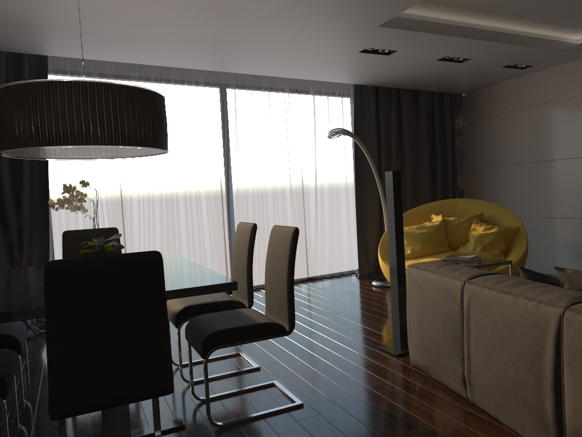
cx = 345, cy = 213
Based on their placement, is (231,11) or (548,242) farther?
(548,242)

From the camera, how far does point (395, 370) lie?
125 inches

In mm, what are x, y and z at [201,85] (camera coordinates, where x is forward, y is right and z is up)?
(5732, -1655, 1471)

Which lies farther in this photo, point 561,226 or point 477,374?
point 561,226

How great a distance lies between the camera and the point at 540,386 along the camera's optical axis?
201 centimetres

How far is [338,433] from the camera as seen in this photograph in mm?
2375

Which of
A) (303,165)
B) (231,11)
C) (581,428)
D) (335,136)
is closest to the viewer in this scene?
(581,428)

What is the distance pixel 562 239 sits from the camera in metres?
6.00

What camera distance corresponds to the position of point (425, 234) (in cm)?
520

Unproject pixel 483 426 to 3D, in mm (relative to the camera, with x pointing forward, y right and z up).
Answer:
(2369, 653, -1008)

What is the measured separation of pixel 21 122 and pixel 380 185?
4.03m

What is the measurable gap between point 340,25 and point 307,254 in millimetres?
3251

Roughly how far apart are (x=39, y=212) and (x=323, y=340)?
3.05 metres

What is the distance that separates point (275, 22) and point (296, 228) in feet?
6.66

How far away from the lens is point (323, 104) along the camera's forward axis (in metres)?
6.67

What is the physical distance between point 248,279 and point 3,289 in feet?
4.42

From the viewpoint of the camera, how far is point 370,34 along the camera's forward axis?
4.36 m

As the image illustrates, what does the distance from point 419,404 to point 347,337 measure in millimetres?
1355

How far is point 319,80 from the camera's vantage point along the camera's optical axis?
6040mm

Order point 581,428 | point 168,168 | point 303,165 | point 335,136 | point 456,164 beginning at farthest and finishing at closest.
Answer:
point 456,164 > point 303,165 > point 168,168 > point 335,136 > point 581,428

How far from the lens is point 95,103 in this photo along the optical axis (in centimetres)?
234

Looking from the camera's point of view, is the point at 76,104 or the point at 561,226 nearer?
the point at 76,104

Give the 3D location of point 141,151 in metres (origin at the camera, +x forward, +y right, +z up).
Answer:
(2.73, -1.12, 0.34)
